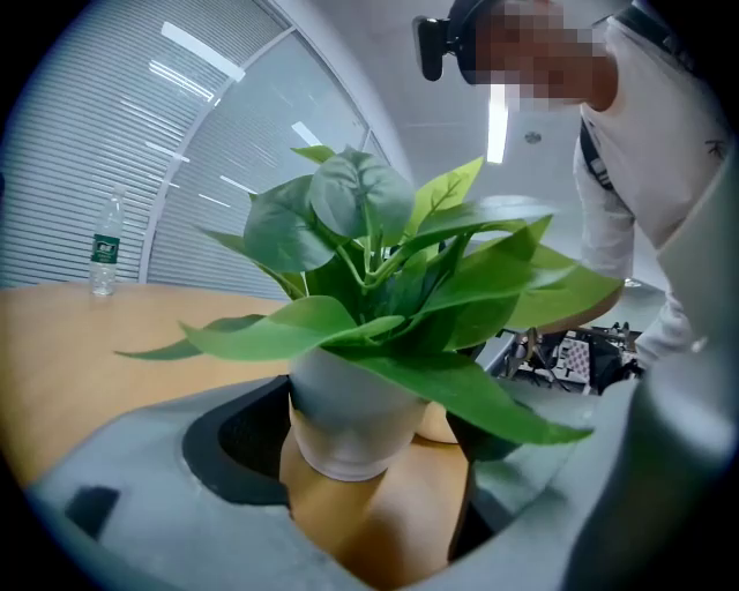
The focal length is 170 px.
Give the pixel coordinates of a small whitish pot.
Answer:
(348, 423)

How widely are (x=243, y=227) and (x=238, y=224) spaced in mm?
28

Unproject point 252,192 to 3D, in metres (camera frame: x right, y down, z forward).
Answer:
(-0.573, -0.484, 0.676)

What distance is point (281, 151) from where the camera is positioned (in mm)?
728

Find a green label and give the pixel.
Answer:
(105, 248)

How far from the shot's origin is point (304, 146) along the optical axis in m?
0.835

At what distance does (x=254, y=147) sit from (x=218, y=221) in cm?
40.7

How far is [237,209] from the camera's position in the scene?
2.102 feet

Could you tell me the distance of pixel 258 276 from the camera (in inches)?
32.04

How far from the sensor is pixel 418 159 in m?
2.552

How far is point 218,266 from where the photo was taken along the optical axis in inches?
24.69

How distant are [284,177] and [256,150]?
20.9cm

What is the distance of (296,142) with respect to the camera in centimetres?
78.1

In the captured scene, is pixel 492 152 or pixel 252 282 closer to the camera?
pixel 252 282

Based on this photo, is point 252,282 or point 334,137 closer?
point 252,282

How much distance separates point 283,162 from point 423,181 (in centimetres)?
290.8

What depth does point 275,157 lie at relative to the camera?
71.4 cm

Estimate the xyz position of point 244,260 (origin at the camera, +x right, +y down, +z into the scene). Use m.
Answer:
(-0.616, -0.156, 0.730)
